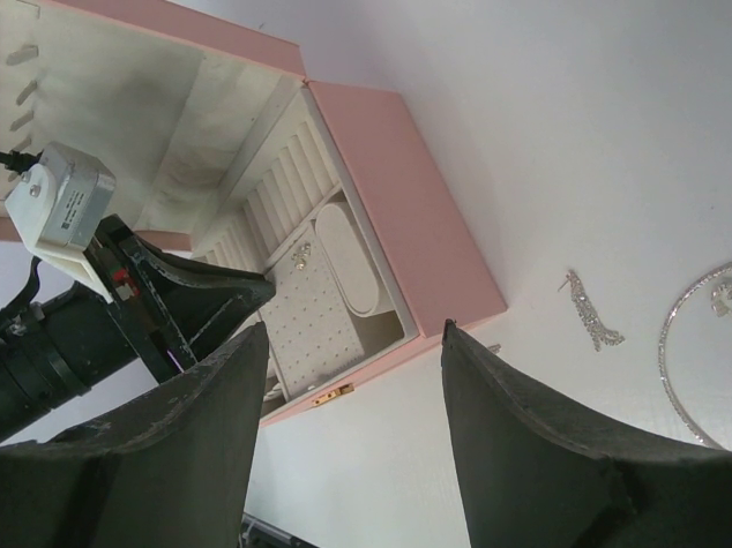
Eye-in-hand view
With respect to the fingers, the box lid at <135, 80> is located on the left.
